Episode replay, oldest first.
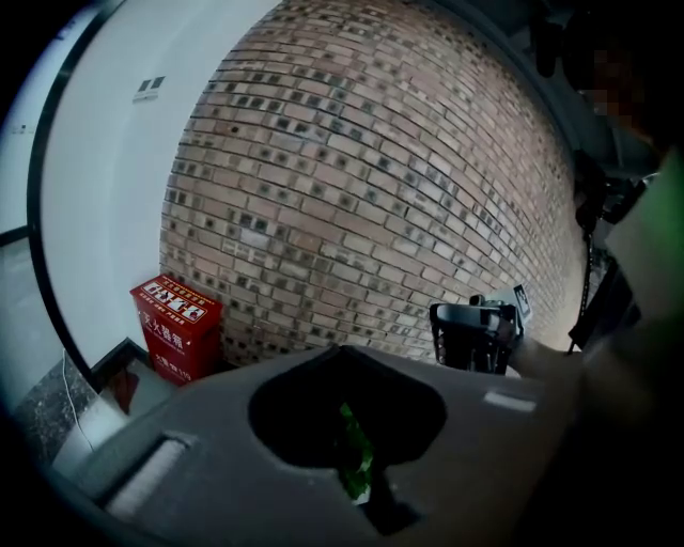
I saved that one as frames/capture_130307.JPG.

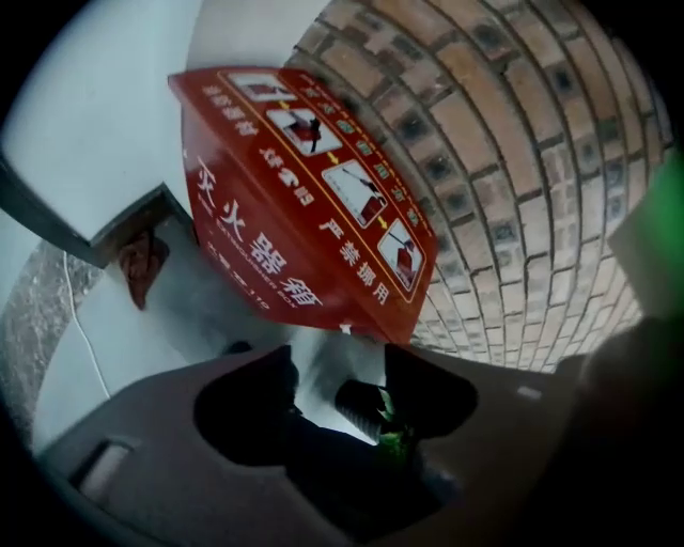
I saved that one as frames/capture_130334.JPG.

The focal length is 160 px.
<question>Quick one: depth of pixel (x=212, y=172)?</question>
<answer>12.5 centimeters</answer>
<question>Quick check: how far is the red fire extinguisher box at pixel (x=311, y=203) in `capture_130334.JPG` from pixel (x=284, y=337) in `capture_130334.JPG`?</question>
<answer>66.3 centimeters</answer>
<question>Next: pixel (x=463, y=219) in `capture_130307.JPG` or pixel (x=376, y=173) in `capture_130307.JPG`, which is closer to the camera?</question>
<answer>pixel (x=376, y=173) in `capture_130307.JPG`</answer>
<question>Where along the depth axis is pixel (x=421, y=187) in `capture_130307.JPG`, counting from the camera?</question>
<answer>54.5 centimeters</answer>
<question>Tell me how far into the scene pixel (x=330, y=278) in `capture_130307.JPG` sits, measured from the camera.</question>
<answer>62.8 centimeters</answer>
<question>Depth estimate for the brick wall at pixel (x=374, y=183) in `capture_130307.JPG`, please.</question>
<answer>52.9 centimeters</answer>
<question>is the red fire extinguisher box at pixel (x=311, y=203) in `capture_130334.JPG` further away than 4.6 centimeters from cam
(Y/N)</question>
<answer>Y</answer>
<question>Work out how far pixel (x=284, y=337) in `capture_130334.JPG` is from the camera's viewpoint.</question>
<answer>63.9 centimeters</answer>
